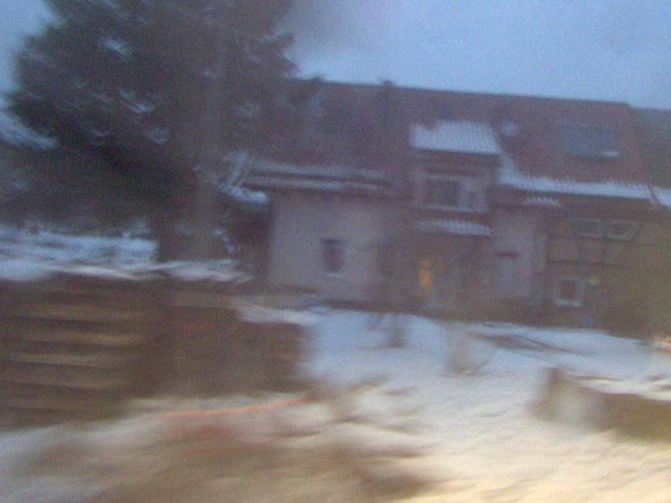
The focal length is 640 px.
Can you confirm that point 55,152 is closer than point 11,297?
No

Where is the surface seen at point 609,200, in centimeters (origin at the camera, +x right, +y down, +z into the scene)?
(972, -174, 2223)

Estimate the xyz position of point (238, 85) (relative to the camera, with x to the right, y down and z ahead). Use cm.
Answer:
(-33, -55, 230)

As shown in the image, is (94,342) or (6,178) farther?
(6,178)

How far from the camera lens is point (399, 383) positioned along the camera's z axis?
8882mm

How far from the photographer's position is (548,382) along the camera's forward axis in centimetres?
755

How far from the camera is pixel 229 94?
7.36ft

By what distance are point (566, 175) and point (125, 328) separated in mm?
19925

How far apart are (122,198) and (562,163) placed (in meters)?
15.9

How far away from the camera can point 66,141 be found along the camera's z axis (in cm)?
2174

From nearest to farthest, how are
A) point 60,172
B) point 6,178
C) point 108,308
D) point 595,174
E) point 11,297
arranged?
1. point 11,297
2. point 108,308
3. point 6,178
4. point 60,172
5. point 595,174

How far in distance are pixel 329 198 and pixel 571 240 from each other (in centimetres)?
889

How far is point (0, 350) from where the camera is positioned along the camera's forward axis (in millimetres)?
7270

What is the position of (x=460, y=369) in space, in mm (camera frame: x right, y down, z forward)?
(1929, 1751, 9702)

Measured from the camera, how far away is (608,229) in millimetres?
22560

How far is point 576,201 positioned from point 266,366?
16.9 metres

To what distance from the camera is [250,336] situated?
8774 mm

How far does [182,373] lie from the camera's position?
8.76 meters

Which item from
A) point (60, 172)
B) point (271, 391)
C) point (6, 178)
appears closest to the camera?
point (271, 391)

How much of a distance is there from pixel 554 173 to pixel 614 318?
6.42 m

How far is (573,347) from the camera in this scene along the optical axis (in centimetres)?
1397

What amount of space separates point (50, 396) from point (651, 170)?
22978 mm
